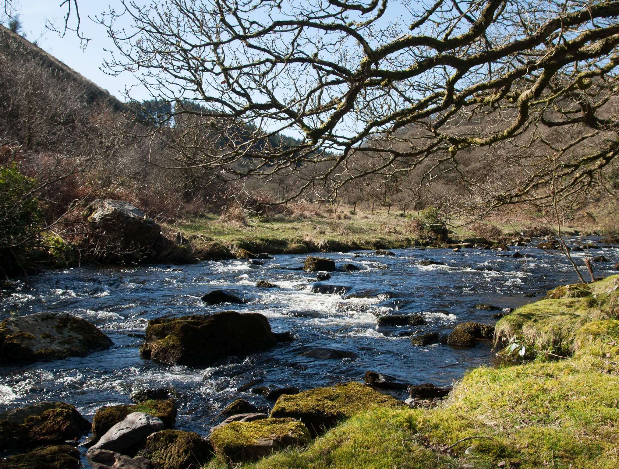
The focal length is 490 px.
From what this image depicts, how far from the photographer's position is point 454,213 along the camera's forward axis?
8.37 meters

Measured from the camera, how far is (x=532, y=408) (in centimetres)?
405

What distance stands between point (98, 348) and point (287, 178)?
28.5 metres

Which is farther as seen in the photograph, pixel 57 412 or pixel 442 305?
pixel 442 305

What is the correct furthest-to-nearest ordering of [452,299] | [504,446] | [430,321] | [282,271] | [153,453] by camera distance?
[282,271] > [452,299] > [430,321] > [153,453] > [504,446]

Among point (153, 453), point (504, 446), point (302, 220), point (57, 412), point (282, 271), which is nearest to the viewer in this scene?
point (504, 446)

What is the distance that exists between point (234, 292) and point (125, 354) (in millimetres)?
5074

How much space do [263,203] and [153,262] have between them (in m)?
13.6

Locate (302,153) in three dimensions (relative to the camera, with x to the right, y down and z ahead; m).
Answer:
(-0.07, -0.88, 5.32)

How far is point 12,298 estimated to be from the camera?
11.8 meters

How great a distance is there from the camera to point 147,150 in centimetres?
3129

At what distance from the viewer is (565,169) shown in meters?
8.75

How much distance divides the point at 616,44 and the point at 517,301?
8.69 metres

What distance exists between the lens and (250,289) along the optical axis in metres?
14.1

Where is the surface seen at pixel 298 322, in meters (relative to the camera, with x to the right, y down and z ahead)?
(-0.24, 1.94, 10.74)

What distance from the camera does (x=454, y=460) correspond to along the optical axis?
10.9 ft

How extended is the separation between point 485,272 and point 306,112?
14363mm

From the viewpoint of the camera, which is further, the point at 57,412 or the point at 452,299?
the point at 452,299

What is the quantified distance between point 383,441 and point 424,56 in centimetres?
448

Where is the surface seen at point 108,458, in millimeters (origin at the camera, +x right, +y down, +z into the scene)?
(-1898, 2125, 4667)

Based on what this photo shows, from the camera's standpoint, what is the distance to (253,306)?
1210cm

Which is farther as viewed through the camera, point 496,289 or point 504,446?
point 496,289

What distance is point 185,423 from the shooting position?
5.79 metres
